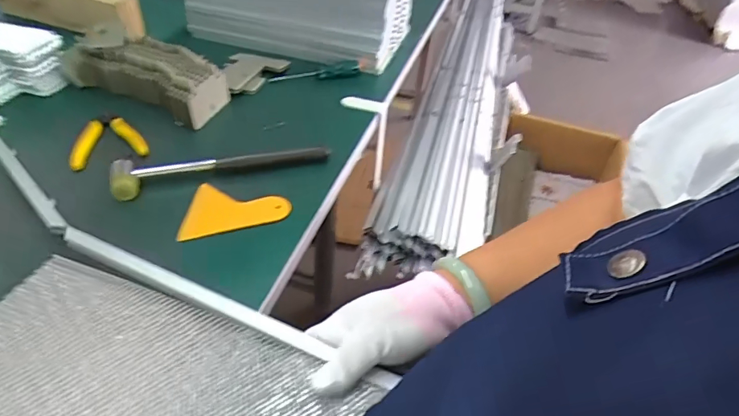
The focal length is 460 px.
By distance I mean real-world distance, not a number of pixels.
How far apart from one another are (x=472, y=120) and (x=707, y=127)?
1.989ft

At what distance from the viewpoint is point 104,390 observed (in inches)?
12.78

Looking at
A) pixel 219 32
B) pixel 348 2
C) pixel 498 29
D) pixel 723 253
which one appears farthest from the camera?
pixel 498 29

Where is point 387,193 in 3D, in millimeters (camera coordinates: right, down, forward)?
(28, -23, 727)

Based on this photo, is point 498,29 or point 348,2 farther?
point 498,29

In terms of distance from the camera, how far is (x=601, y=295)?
18.5 centimetres

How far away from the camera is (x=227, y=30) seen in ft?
2.52

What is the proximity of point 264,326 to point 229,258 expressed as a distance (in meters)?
0.21

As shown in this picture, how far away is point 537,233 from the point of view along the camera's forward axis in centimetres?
37.0

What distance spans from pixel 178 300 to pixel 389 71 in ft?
1.71

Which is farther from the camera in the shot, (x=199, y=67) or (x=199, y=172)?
(x=199, y=67)

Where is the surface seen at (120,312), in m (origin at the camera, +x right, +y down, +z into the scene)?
(-0.201, 0.084, 0.360)

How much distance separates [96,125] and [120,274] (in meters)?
0.25

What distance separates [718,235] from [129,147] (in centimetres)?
54.7

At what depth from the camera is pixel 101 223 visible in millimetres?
488

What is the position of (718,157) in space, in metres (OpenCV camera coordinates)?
(0.152, -0.022, 0.210)

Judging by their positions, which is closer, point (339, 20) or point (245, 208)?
point (245, 208)

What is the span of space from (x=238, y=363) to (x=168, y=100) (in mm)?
386

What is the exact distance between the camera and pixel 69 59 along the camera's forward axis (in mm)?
599

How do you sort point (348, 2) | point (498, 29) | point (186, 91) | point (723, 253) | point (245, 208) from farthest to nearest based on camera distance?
point (498, 29), point (348, 2), point (186, 91), point (245, 208), point (723, 253)

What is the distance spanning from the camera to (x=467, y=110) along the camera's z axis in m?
0.88

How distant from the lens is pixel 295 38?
0.72 m

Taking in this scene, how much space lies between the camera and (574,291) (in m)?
0.19
